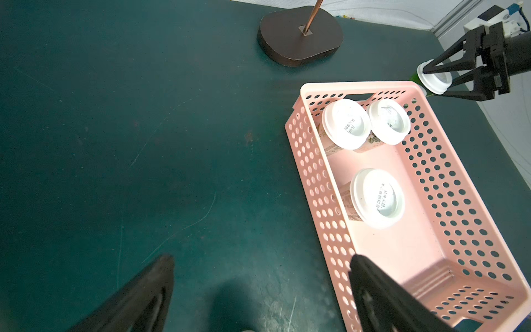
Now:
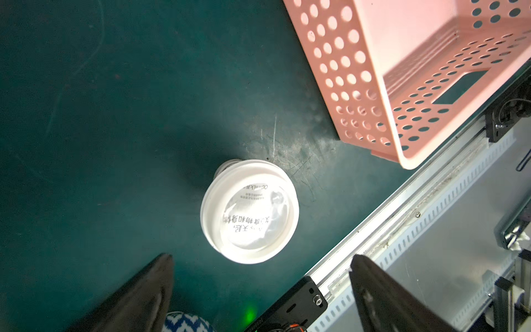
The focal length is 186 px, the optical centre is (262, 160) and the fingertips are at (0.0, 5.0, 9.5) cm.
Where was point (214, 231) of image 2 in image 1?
out of view
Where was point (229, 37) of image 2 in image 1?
[275, 231]
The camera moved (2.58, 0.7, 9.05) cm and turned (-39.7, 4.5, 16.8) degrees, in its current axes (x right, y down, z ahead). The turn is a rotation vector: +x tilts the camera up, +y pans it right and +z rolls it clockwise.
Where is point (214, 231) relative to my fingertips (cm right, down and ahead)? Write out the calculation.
Match in image 1: out of view, so can't triangulate
Depth ~ 12.0 cm
Right of the camera ~ -3.1 cm
Down from the camera ~ 4.2 cm
Offset = (right, down, depth) - fingertips = (-3.1, 4.2, 12.0) - (0.0, 5.0, 9.5) = (-3.1, -0.8, 2.5) cm
Would closing now pinch that exact spot? no
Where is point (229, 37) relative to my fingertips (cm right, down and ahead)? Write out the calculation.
Match in image 1: (275, 231)
Lens distortion: small, but non-square pixels can throw off triangulation
Depth ~ 16.9 cm
Right of the camera ~ -3.0 cm
Down from the camera ~ -10.5 cm
Offset = (right, down, depth) - fingertips = (-3.0, -10.5, 16.9) - (0.0, 5.0, 9.5) = (-3.0, -15.5, 7.4) cm
Would closing now pinch that exact spot? no
